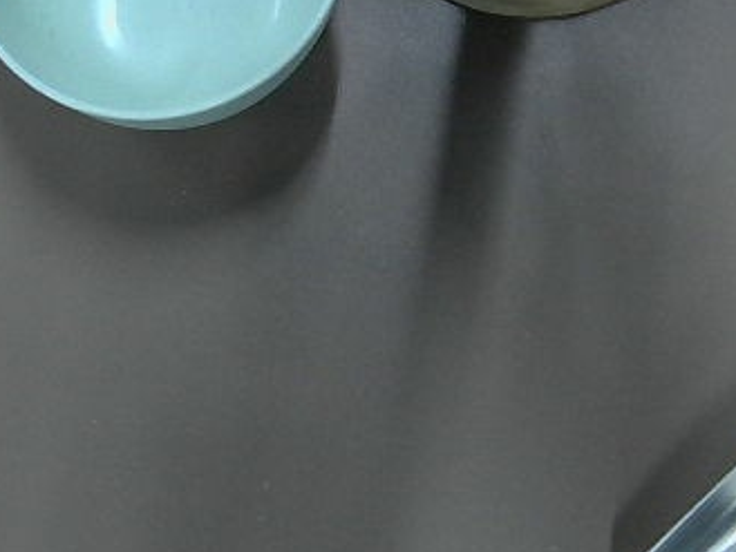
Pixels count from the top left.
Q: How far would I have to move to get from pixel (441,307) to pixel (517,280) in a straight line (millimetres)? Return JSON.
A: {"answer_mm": 30}
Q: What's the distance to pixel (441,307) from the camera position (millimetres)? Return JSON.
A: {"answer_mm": 382}
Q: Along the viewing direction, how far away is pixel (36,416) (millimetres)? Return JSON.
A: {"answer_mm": 380}
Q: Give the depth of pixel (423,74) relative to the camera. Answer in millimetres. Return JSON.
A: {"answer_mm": 400}
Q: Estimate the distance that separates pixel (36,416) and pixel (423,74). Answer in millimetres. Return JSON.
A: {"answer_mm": 195}
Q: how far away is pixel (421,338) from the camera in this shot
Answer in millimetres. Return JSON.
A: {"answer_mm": 380}
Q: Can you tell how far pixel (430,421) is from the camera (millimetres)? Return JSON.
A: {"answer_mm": 374}
